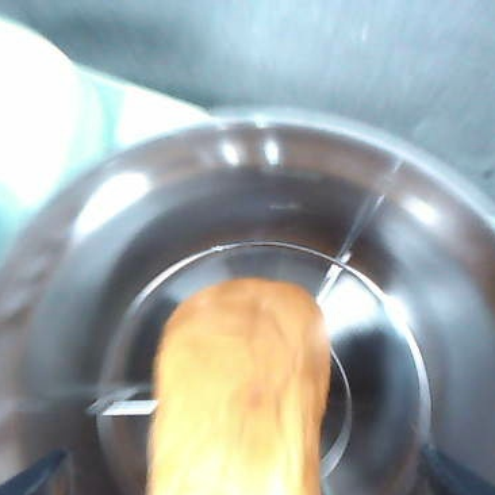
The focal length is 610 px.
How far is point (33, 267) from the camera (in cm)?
16.0
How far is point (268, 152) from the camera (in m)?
0.155
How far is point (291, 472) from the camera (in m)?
0.163
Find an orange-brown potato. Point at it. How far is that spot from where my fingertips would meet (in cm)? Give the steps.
Where the fingertips would meet: at (248, 469), depth ≈ 12.3 cm
Orange-brown potato: at (237, 440), depth ≈ 16.1 cm
Ahead = object depth - fingertip depth = 16.1 - 12.3 = 3.8 cm
Right of the fingertips ≈ -0.3 cm
Down from the fingertips ≈ 0.1 cm
Distance = √(ahead² + right² + down²) = √(3.8² + (-0.3)² + 0.1²) = 3.8 cm
